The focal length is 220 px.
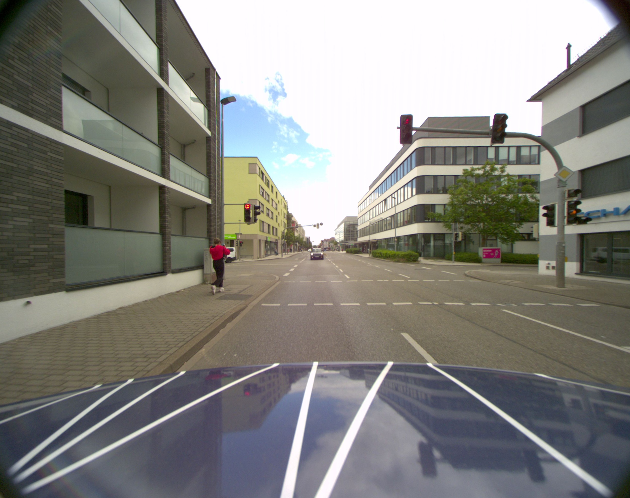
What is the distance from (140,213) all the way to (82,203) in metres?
1.31

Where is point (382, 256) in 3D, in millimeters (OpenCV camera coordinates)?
(9331, 761, 30985)

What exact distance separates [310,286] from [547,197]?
12507 mm

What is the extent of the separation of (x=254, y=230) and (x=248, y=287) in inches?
1082

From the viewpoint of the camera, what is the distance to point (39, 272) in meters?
3.70

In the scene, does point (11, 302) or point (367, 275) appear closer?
point (11, 302)

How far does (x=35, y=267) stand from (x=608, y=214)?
16781 mm

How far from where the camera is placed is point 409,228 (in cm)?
3109

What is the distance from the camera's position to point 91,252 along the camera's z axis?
183 inches

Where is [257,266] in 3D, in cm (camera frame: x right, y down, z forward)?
(-565, 144, 2113)

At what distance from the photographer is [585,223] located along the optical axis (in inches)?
363

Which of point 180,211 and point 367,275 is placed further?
point 367,275

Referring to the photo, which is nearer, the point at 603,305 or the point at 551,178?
the point at 603,305

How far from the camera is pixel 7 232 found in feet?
10.9

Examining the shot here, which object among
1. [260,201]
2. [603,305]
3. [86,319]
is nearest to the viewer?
[86,319]

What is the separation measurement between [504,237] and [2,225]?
98.9ft

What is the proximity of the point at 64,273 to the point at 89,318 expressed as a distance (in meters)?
1.03

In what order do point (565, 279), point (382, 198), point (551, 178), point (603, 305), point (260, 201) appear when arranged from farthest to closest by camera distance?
point (382, 198) → point (260, 201) → point (551, 178) → point (565, 279) → point (603, 305)

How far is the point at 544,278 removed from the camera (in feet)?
36.3

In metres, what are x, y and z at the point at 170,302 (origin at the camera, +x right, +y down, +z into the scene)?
(-4.20, 1.46, 6.35)

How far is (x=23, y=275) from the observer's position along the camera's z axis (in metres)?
3.49

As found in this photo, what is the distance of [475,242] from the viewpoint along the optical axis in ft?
102

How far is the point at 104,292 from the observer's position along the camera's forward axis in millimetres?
4741
